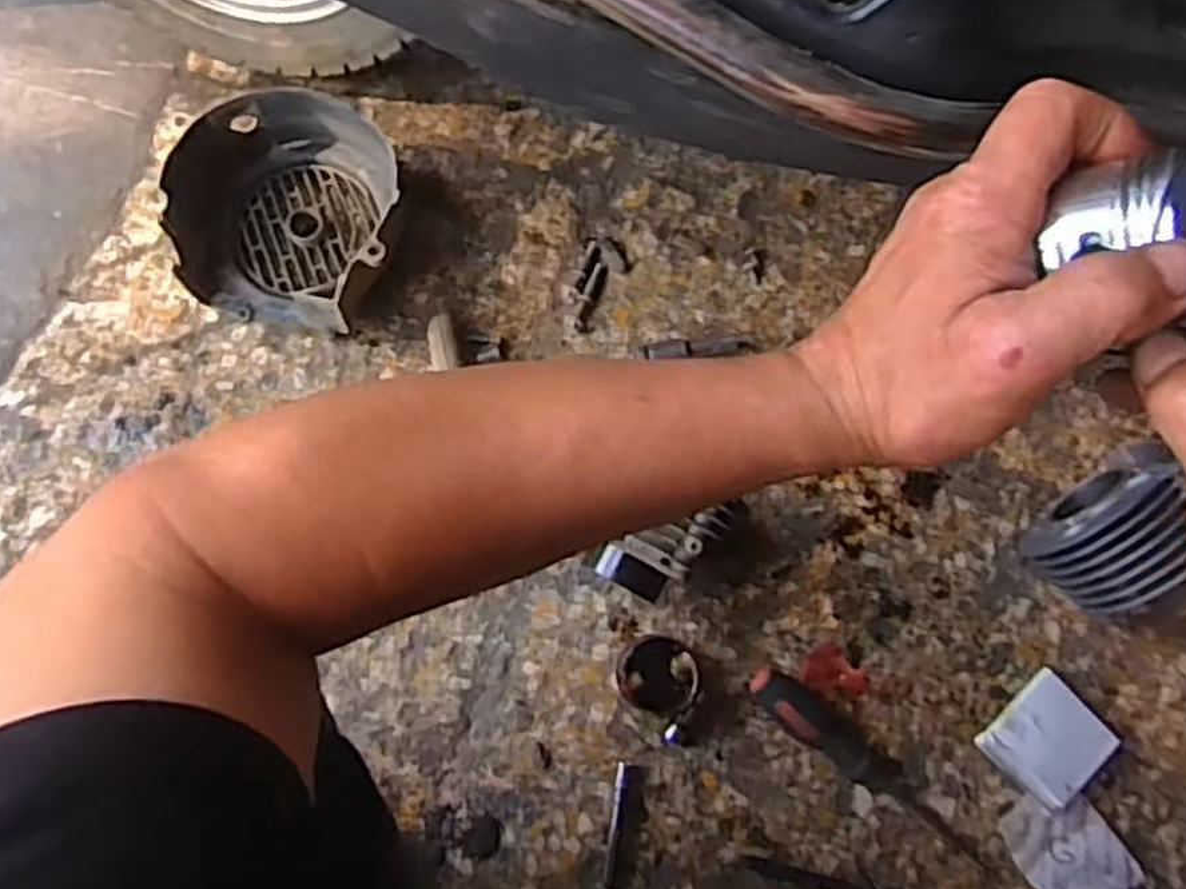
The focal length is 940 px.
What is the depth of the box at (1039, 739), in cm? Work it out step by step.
Opposite edges: (1008, 703), (1091, 783)
Real size ~ 8.0 cm
Size in the image = sqrt((1091 - 1008)**2 + (783 - 703)**2) = 115 px
Distance from the camera = focal length * real size / size in the image = 940 * 8.0 / 115 = 65.4 cm
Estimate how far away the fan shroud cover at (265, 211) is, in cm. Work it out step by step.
Opposite edges: (282, 86), (283, 327)
Real size ~ 18.5 cm
Size in the image = sqrt((283 - 282)**2 + (327 - 86)**2) = 241 px
Distance from the camera = focal length * real size / size in the image = 940 * 18.5 / 241 = 72.2 cm
